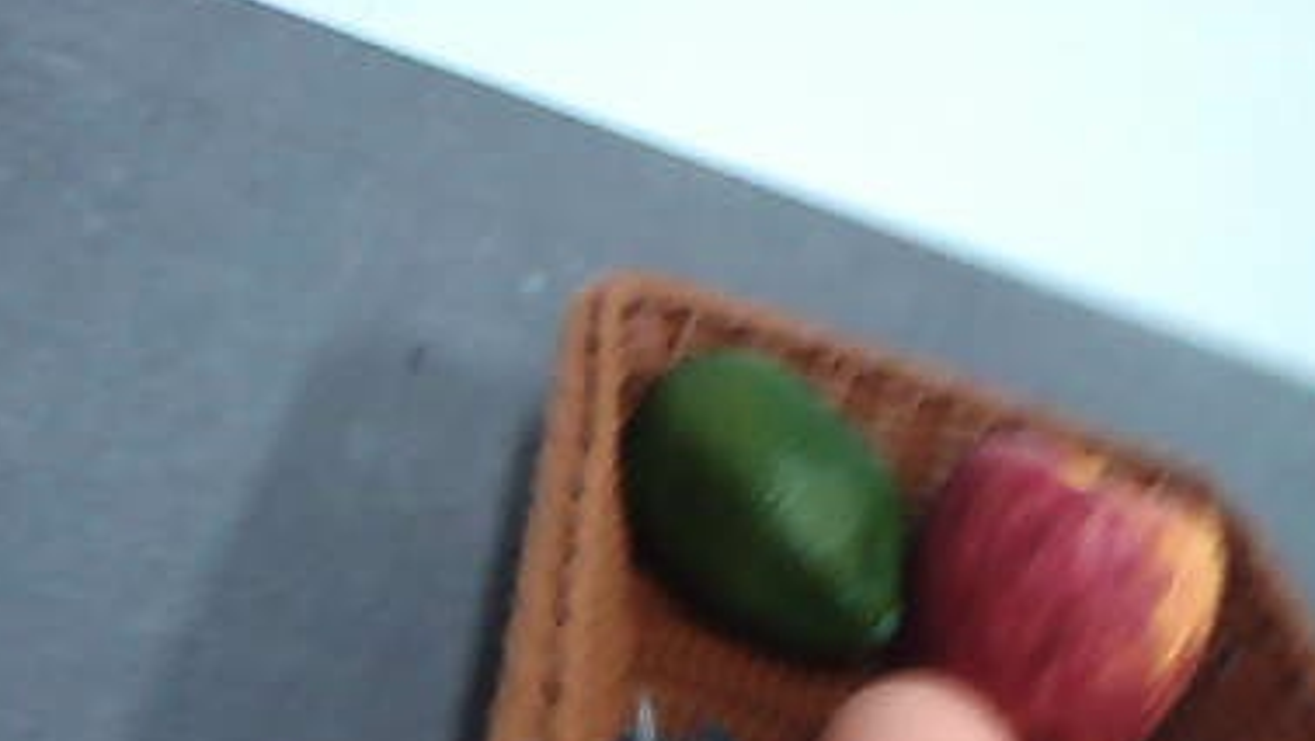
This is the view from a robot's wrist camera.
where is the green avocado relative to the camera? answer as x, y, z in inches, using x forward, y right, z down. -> 14.4, 0.7, 0.9
